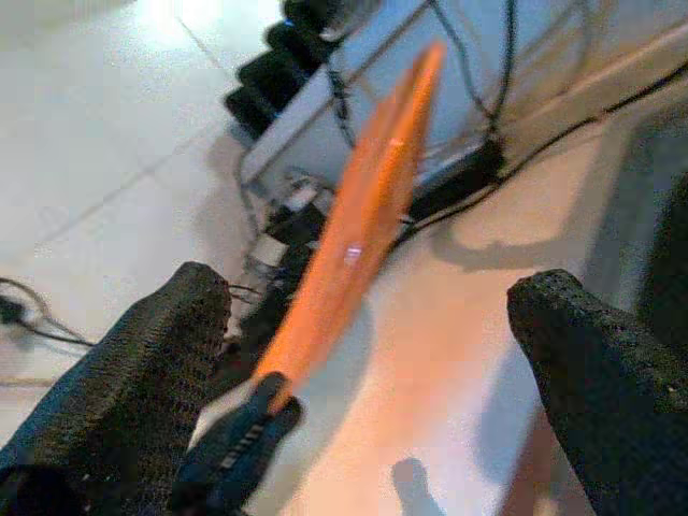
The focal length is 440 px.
**Find the distance between pixel column 262, row 433 and pixel column 270, row 443. (in meters)**
0.007 m

**Find the distance between pixel column 131, row 378 and pixel column 281, row 247. (in meters)**
0.669 m

**Find the distance between pixel column 430, row 33 and pixel column 42, row 212. (in meters)**
0.639 m

**Estimate the camera's range to pixel column 281, row 247. (in meters)**
0.726 m

